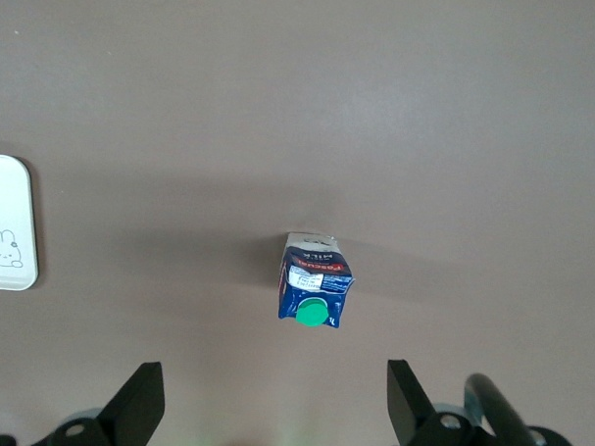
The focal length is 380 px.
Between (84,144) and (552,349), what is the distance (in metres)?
0.818

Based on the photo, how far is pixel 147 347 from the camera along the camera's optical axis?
0.647 meters

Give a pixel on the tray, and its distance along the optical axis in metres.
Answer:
(9, 227), 0.605 metres

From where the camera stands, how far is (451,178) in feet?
1.860

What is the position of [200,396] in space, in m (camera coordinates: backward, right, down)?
(-0.664, -0.172, 0.307)

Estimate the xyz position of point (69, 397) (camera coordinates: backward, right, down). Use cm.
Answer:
(-67.5, -41.2, 31.5)

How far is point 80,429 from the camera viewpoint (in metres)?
0.102

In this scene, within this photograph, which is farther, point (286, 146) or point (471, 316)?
point (471, 316)

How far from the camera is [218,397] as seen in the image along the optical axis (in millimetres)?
663

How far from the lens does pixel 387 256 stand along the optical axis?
59.7cm

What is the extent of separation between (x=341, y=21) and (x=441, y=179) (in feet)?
0.882

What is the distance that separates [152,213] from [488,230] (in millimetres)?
524

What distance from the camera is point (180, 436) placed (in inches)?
26.92

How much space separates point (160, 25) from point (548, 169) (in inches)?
23.70

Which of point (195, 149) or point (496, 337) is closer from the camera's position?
point (195, 149)

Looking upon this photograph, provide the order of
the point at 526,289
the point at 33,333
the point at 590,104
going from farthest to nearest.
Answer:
the point at 33,333
the point at 526,289
the point at 590,104

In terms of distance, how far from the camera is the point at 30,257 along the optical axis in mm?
613

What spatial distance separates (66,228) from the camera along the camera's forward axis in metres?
0.607

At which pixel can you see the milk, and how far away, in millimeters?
(316, 281), 399 millimeters
